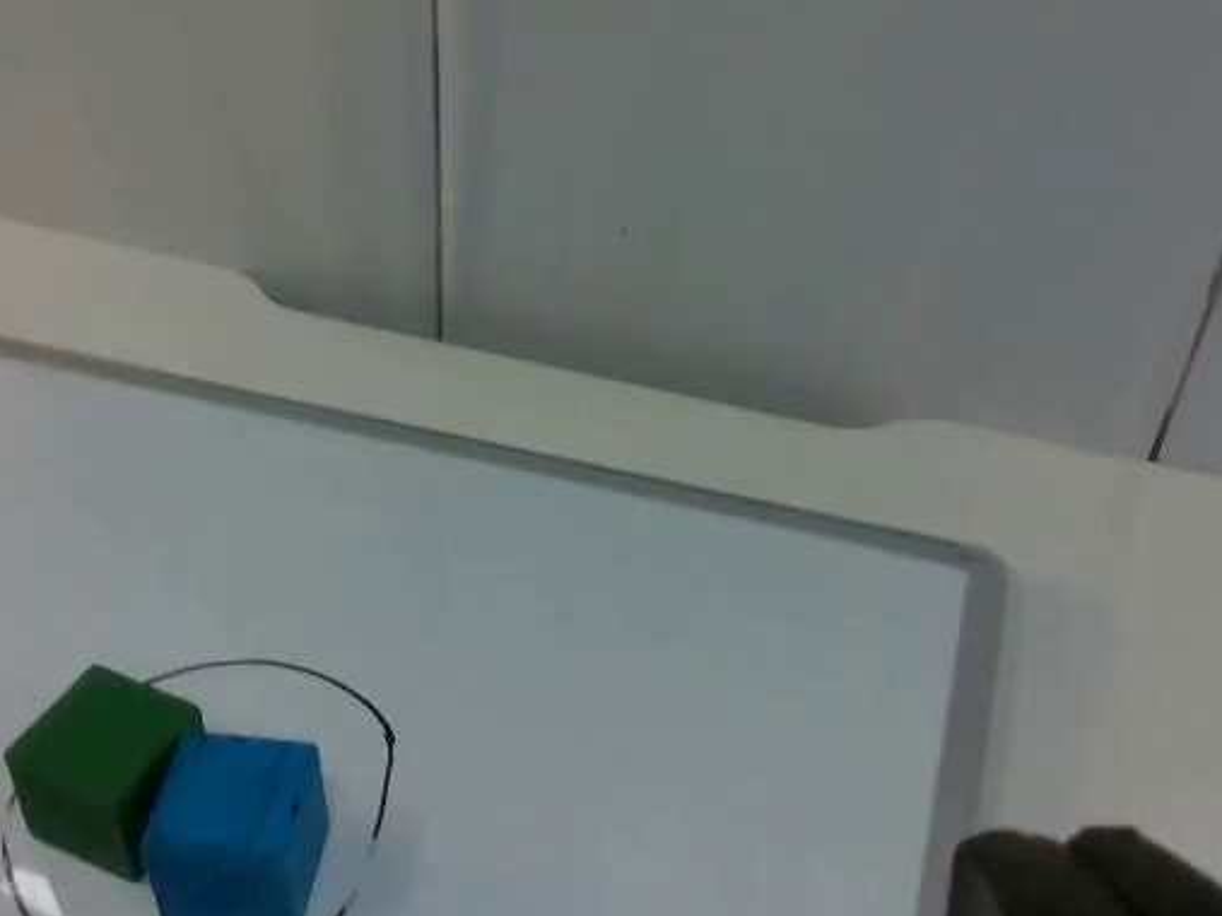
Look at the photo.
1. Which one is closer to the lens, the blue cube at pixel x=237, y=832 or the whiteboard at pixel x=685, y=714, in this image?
I'd say the blue cube.
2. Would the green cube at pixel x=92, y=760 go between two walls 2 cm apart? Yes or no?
no
